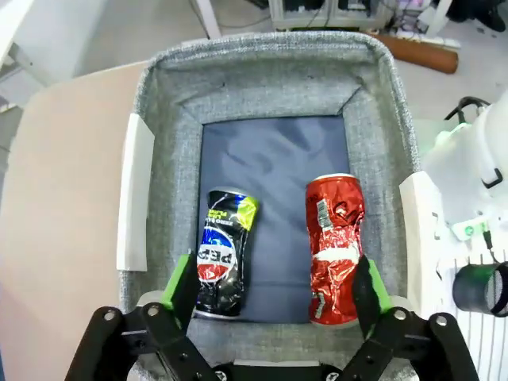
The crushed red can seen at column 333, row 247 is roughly 1.7 inches across.
